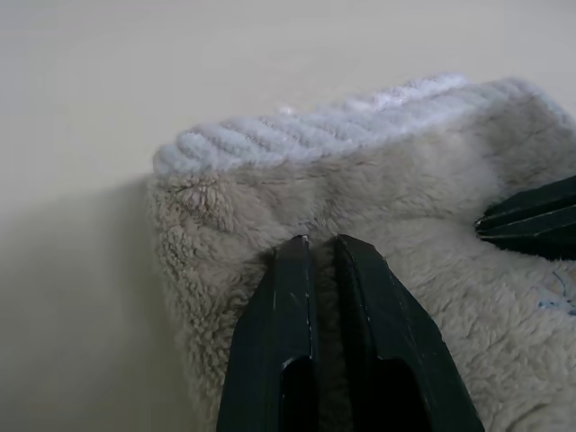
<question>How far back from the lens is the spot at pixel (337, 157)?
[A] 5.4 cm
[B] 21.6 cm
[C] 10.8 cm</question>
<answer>[C]</answer>
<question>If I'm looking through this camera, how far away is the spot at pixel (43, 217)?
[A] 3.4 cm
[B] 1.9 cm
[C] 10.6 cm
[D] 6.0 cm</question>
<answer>[C]</answer>
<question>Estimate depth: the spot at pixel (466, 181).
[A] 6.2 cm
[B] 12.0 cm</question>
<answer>[B]</answer>
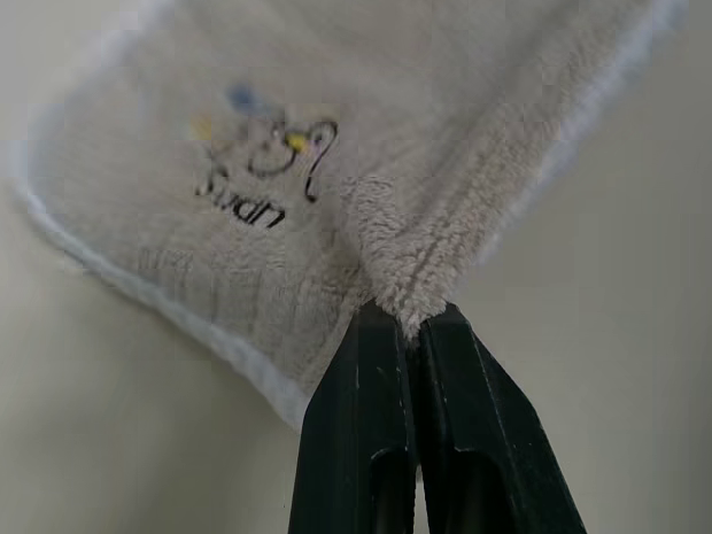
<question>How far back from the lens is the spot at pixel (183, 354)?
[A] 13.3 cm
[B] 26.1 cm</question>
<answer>[A]</answer>
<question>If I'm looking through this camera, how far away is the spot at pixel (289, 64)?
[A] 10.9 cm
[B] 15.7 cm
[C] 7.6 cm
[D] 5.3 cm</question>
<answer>[B]</answer>
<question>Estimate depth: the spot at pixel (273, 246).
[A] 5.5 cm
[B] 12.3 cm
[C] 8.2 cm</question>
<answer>[B]</answer>
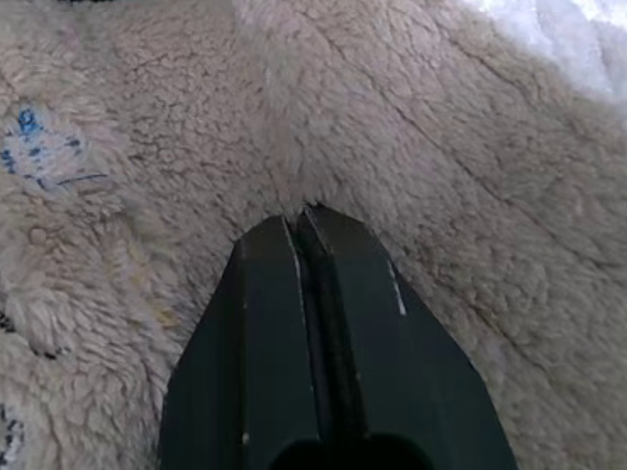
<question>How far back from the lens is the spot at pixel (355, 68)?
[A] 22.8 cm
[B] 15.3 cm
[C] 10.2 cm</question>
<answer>[C]</answer>
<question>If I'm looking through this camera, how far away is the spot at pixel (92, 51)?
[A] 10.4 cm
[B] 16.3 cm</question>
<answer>[A]</answer>
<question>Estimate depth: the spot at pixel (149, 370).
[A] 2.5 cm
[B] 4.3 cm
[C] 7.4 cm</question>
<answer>[C]</answer>
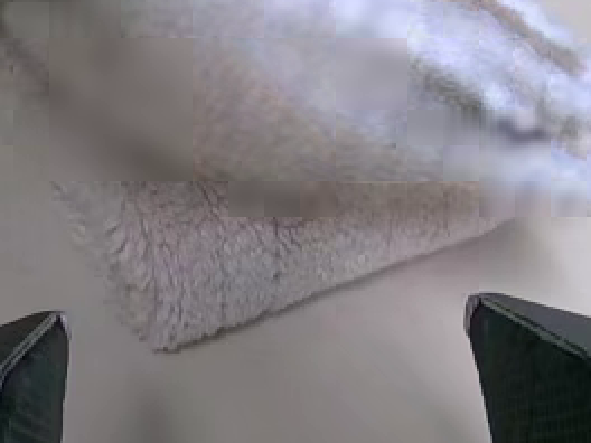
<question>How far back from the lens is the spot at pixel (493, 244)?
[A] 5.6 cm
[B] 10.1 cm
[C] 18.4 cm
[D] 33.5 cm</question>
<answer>[C]</answer>
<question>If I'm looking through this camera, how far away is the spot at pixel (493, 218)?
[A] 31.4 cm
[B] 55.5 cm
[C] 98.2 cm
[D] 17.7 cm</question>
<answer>[D]</answer>
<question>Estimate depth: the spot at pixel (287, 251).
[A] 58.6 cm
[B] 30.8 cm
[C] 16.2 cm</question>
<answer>[C]</answer>
